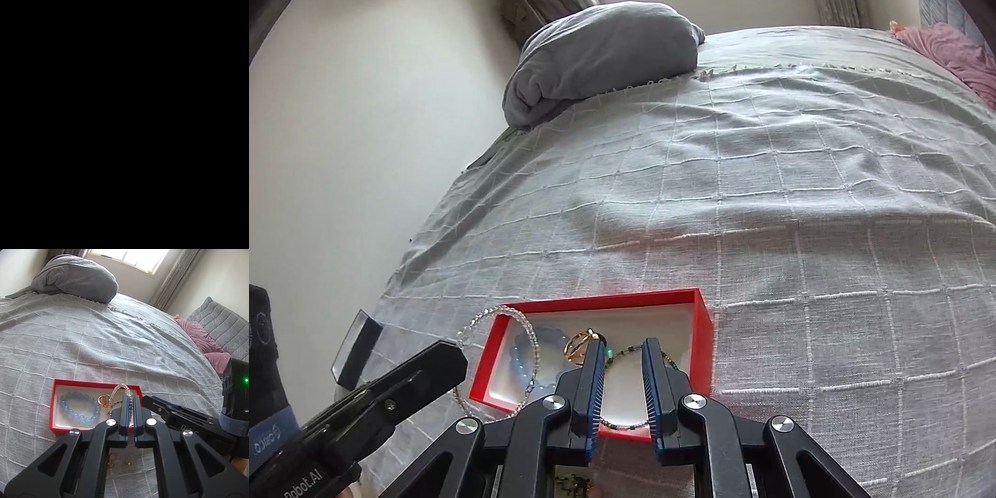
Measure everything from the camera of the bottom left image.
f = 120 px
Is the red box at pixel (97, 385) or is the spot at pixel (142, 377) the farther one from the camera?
the spot at pixel (142, 377)

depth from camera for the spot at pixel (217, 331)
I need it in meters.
1.038 meters

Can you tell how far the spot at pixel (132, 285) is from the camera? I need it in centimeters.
183.0 centimeters

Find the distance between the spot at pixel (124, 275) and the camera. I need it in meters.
1.649 meters

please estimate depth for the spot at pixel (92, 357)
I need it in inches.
12.6 inches

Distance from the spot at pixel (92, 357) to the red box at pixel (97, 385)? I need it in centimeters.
12.3 centimeters

